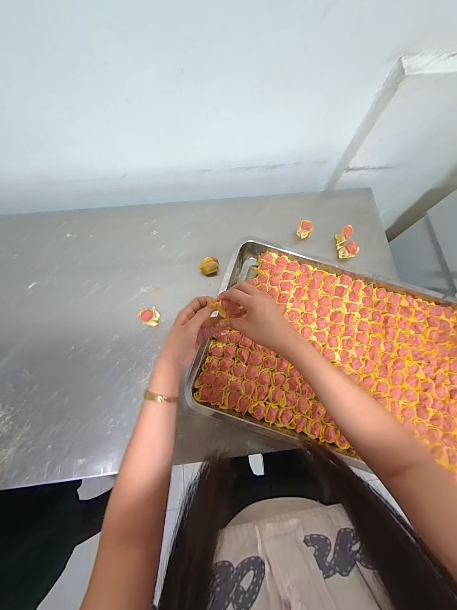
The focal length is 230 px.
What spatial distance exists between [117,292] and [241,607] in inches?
20.54

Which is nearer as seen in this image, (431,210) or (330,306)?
(330,306)

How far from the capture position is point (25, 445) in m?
0.456

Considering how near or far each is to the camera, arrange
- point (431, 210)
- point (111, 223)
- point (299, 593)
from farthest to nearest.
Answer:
point (431, 210)
point (111, 223)
point (299, 593)

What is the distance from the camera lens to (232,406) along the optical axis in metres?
0.455

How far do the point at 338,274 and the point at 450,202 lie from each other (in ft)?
1.248

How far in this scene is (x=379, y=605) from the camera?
0.146 meters

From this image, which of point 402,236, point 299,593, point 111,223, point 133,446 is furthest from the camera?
point 402,236

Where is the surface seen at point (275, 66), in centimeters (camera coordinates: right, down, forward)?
(9.3, -47.4, 45.9)

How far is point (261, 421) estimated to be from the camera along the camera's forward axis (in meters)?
0.451

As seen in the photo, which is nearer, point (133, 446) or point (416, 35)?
point (133, 446)

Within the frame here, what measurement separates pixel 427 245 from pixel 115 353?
0.897 metres

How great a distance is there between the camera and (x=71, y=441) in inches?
18.06

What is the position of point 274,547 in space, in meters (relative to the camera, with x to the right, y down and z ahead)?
(0.037, 0.194, 0.185)

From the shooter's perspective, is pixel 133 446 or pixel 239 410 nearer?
pixel 133 446

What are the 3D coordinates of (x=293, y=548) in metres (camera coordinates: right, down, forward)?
(0.052, 0.193, 0.183)

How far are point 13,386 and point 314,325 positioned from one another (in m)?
0.652

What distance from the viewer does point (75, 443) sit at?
0.458m

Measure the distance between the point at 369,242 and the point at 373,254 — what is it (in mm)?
34

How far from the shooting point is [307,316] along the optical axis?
505 millimetres

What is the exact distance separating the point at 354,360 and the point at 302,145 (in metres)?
0.514

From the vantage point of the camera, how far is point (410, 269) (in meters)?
0.740

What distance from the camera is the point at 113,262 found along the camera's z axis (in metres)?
0.560
